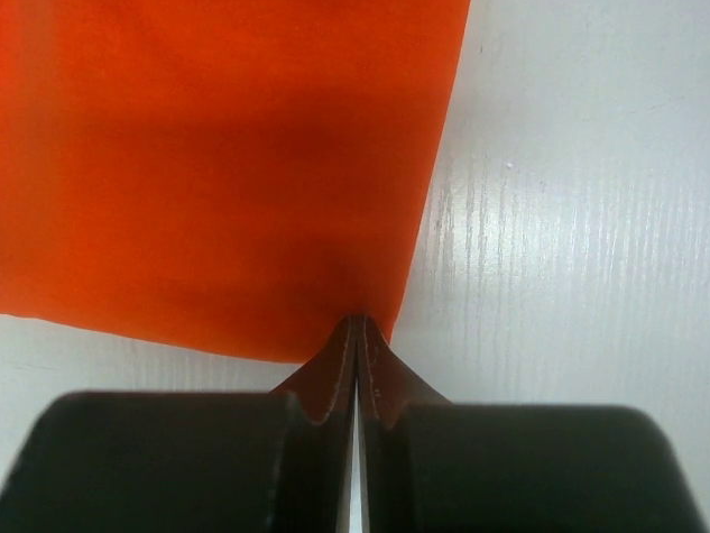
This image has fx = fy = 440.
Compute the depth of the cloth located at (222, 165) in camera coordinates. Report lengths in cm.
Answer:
14.6
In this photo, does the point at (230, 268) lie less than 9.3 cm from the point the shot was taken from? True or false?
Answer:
false
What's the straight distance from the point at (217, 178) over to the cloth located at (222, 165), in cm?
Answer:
0.5
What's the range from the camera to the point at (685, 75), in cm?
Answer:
14.2
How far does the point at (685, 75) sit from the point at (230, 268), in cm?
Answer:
16.4
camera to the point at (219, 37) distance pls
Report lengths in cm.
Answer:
13.9
